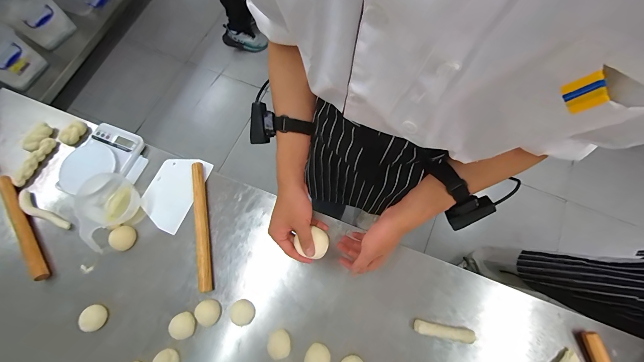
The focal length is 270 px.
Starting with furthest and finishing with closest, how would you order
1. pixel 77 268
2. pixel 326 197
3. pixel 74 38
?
pixel 74 38
pixel 326 197
pixel 77 268

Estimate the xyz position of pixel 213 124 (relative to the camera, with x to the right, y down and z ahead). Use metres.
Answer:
(-0.659, -0.341, 1.648)

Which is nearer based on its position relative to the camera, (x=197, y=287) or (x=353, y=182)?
(x=197, y=287)

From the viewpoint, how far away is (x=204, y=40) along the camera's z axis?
1711 mm

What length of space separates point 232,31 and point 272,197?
1.380 m

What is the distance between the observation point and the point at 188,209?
664 millimetres

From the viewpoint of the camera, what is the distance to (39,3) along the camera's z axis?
1206 mm

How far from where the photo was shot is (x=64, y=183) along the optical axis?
637 millimetres

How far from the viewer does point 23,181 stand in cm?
66.3

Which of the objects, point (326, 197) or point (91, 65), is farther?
point (91, 65)

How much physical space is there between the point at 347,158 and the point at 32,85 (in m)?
1.656

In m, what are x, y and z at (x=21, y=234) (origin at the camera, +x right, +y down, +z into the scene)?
(-0.693, 0.123, 0.625)

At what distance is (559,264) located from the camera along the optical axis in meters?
0.933

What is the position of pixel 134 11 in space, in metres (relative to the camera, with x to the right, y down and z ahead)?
(-1.119, -1.017, 1.623)

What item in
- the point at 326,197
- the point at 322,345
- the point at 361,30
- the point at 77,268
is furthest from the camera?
the point at 326,197

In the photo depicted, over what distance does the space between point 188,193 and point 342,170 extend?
38.9cm

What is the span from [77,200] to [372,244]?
2.122 feet

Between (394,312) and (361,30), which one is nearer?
(361,30)

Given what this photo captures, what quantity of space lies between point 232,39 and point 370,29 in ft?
5.578

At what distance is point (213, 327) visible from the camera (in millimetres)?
574

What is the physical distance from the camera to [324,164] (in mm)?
708

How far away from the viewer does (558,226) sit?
4.729ft

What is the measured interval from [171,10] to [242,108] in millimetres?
780
